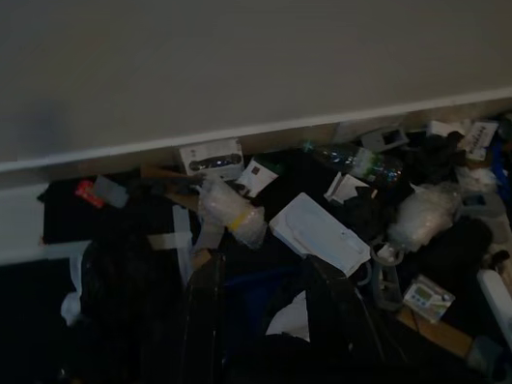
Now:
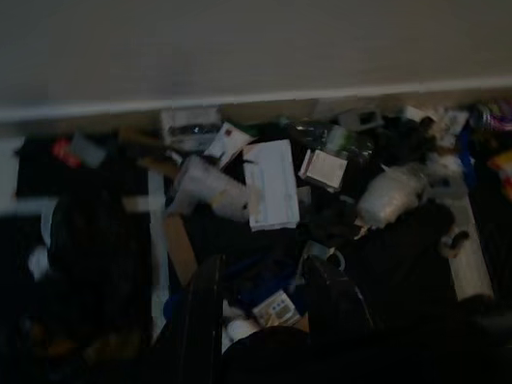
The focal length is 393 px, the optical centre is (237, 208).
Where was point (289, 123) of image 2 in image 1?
[312, 148]
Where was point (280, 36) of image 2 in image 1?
[300, 68]
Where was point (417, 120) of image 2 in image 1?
[444, 135]
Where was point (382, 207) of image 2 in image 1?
[414, 229]
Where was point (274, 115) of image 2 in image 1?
[296, 141]
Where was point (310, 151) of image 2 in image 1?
[339, 175]
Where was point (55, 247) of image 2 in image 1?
[87, 295]
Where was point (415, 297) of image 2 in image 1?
[457, 320]
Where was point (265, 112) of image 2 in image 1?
[286, 139]
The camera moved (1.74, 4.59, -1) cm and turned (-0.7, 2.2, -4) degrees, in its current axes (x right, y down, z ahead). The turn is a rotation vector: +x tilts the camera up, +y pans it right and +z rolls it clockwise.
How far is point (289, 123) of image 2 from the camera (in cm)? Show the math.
In image 1: (312, 148)
Lens distortion: small
Corrected for the turn = (312, 148) rotated by (0.7, -2.2, 4) degrees = (301, 148)
Disparity in y = 148 - 123 = 25 px
Pixels from centre = 148 - 208 = -60 px
Depth = (focal length * move down - pixels from centre * move ahead) / disparity = (393 * 4.59 - (-60) * (-1)) / 25 = (1803.87 - 60) / 25 = 1743.87 / 25 = 69.8 cm
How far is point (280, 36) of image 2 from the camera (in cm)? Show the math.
In image 1: (300, 68)
Lens distortion: small
Corrected for the turn = (300, 68) rotated by (0.7, -2.2, 4) degrees = (295, 68)
Disparity in y = 68 - 36 = 32 px
Pixels from centre = 68 - 208 = -140 px
Depth = (focal length * move down - pixels from centre * move ahead) / disparity = (393 * 4.59 - (-140) * (-1)) / 32 = (1803.87 - 140) / 32 = 1663.87 / 32 = 52.0 cm
